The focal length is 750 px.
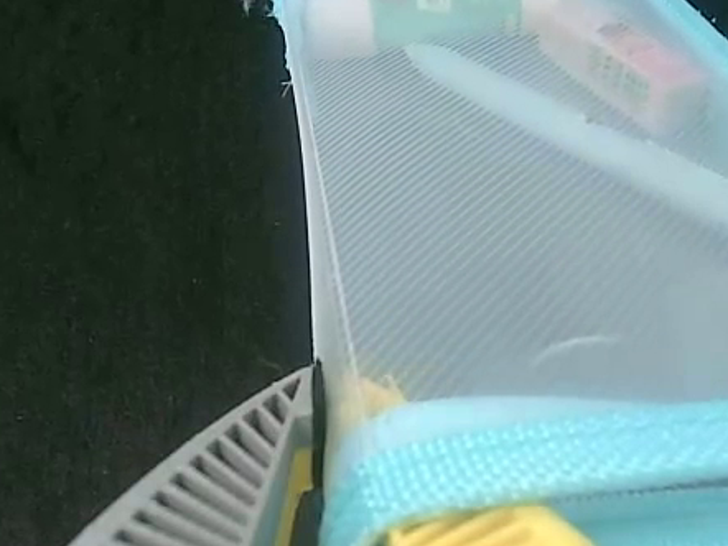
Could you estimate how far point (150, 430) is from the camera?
27.6 centimetres

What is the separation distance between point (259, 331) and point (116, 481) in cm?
7.5

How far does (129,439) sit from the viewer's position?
27.6 cm

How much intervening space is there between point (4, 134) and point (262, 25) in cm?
10.5

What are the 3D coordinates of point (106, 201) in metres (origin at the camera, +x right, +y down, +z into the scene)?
(-0.095, -0.026, 0.284)

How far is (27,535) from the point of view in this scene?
10.96 inches

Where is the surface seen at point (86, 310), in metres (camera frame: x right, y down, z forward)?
(-0.102, 0.014, 0.282)

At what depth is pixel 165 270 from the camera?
28.0 centimetres

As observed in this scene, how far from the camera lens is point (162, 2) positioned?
11.28 inches

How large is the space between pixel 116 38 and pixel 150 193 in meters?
0.06

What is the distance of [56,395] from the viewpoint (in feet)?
0.92

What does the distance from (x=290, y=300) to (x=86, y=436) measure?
0.09 meters

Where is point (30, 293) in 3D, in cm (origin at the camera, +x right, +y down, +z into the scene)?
(-12.3, 0.8, 28.4)

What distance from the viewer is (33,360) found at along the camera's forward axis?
0.926ft

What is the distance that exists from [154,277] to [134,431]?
0.06 m

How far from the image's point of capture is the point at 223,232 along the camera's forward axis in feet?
0.91

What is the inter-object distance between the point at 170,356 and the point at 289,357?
4.3 cm

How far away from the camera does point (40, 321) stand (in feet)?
0.93
